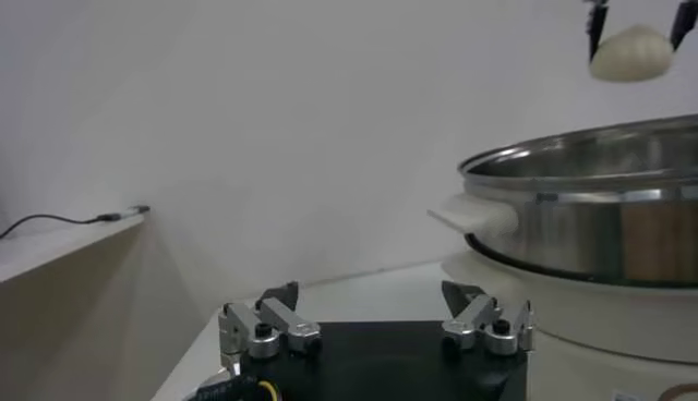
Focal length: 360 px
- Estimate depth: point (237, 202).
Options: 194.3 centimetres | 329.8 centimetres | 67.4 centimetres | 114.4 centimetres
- 67.4 centimetres
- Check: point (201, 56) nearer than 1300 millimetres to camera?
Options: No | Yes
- Yes
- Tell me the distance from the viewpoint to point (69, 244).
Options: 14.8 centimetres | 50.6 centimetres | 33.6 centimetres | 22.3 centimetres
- 50.6 centimetres
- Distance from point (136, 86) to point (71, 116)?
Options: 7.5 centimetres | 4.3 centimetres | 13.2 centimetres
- 13.2 centimetres
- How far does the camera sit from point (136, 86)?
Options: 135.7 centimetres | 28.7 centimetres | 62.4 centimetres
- 62.4 centimetres
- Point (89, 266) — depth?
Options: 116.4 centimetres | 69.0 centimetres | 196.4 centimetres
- 69.0 centimetres
